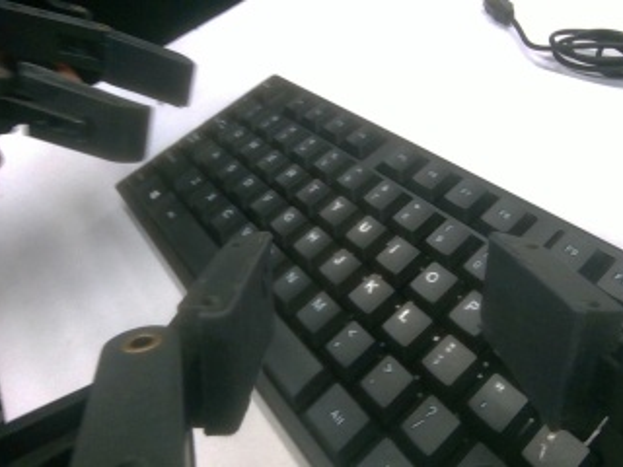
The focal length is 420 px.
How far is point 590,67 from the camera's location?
0.23 metres

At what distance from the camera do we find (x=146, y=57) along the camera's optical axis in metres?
0.21

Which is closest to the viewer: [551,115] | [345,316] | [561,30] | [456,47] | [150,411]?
[150,411]

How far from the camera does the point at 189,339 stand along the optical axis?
0.07 meters

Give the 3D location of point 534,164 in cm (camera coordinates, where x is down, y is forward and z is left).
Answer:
(-3.5, 20.3, -11.1)

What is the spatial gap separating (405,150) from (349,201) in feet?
0.13

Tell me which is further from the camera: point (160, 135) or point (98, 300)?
point (160, 135)

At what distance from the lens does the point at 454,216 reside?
0.572 feet

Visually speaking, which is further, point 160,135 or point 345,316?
point 160,135

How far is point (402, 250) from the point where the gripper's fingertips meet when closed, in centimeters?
5.9

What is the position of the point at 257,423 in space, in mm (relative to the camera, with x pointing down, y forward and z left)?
(73, 163, 20)

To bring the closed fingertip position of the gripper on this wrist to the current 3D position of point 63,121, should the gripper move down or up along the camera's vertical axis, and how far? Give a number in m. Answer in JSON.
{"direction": "up", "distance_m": 0.045}

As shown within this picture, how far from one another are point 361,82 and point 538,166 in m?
0.14

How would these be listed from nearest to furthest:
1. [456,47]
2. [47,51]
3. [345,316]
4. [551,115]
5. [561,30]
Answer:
1. [345,316]
2. [47,51]
3. [551,115]
4. [561,30]
5. [456,47]

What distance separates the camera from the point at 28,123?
0.500ft

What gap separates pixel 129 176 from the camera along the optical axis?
263 millimetres

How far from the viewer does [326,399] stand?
0.14 metres

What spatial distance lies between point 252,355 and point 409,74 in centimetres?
25.5

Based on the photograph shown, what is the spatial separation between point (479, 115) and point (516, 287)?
186mm

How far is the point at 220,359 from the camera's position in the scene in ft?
0.22

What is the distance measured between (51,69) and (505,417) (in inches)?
9.35

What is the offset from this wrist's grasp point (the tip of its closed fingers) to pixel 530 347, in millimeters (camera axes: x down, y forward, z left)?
(15, -36, -24)

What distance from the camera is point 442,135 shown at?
23.5 centimetres

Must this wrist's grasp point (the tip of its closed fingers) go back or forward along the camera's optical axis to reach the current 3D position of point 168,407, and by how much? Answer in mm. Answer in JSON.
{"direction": "back", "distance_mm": 58}

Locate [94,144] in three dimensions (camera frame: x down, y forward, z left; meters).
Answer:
(-0.032, 0.156, 0.077)

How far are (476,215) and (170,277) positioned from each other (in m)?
0.15

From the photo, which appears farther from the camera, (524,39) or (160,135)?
(160,135)
